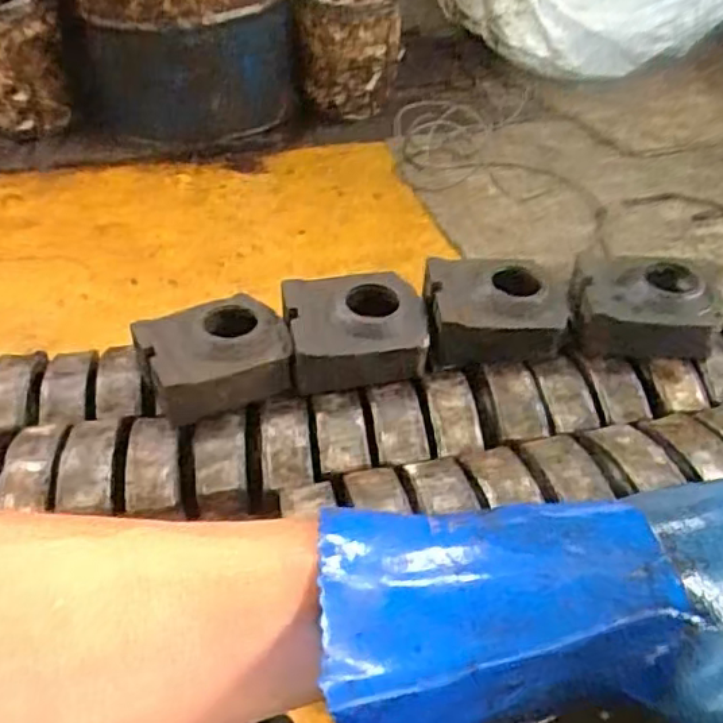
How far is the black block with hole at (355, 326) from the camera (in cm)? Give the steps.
Edge pixels: (289, 332), (428, 332)
Actual size ≈ 19.1 cm
Size in the image = 428 - 289 = 139 px
Focal length ≈ 750 px
Depth = focal length · actual size / size in the image = 750 · 19.1 / 139 = 103.1 cm
